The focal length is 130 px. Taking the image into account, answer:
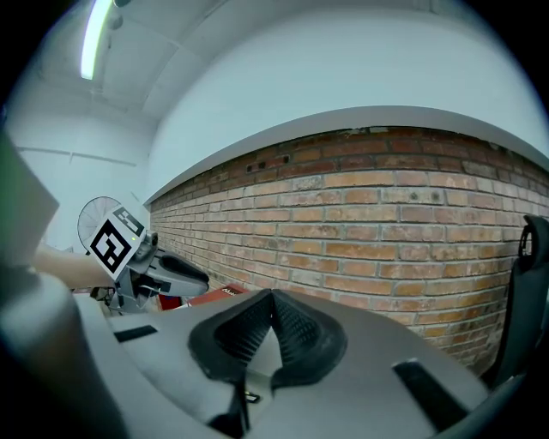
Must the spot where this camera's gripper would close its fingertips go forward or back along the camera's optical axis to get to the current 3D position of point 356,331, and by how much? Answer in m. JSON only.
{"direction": "back", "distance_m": 0.060}

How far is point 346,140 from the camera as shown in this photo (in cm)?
37.8

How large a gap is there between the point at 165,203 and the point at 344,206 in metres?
1.701

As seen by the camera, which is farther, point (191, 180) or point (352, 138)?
point (191, 180)

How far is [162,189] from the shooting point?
0.947 m

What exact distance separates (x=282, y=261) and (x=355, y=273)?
26.2 cm

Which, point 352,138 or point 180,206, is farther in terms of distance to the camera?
point 180,206

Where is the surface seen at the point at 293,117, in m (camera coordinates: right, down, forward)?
(0.055, -0.311, 0.324)

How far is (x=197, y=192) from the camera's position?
816 millimetres

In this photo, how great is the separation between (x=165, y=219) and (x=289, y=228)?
1468 mm

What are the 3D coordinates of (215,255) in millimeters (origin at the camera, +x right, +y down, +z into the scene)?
(-339, 194, 691)

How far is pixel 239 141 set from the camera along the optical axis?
433 millimetres

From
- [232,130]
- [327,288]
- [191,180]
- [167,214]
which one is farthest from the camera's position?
[167,214]

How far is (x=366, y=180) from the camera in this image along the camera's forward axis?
351 millimetres

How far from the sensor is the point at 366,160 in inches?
13.71

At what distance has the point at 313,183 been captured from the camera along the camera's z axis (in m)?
0.439

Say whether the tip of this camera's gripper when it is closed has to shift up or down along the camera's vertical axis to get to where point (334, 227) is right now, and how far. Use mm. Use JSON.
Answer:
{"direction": "up", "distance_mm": 32}

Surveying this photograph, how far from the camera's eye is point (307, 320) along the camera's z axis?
0.212 ft

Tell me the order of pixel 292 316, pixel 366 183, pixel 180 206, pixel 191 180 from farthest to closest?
pixel 180 206 → pixel 191 180 → pixel 366 183 → pixel 292 316

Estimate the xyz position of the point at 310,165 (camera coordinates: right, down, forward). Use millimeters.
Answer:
(128, -206, 445)

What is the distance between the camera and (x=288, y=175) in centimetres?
48.6

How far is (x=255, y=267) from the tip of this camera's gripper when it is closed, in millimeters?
477

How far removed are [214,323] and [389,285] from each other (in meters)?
0.480

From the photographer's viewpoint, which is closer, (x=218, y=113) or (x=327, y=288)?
(x=327, y=288)

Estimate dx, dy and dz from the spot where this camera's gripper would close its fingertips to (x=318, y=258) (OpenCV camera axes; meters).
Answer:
(0.156, 0.075, 0.315)

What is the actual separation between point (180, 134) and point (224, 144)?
0.608m

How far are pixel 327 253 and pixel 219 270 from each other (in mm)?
584
